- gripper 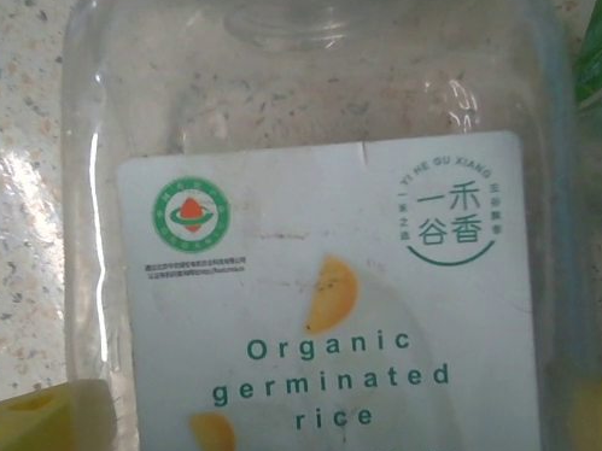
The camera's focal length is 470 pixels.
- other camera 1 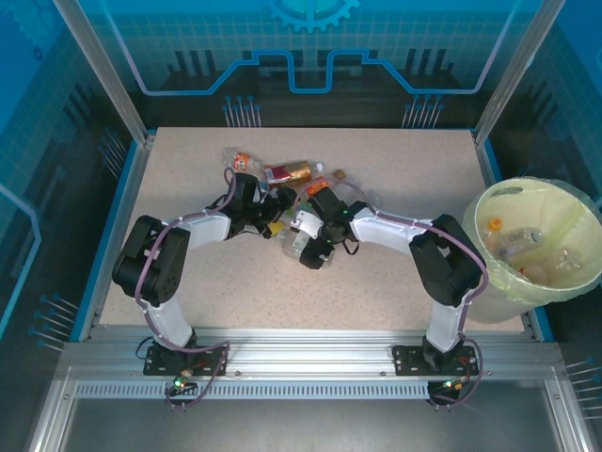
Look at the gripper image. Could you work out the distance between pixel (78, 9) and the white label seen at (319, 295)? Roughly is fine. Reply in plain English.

I'd say 10 centimetres.

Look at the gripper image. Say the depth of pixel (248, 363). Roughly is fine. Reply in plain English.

7 centimetres.

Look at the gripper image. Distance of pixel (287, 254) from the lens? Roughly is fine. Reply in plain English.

Roughly 7 centimetres from the viewpoint.

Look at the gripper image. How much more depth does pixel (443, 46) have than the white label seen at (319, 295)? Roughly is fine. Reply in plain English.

That's about 5 centimetres.

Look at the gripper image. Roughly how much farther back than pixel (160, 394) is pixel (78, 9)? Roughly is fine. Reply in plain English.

5 centimetres.

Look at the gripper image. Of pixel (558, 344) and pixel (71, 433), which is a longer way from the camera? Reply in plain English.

It would be pixel (558, 344).

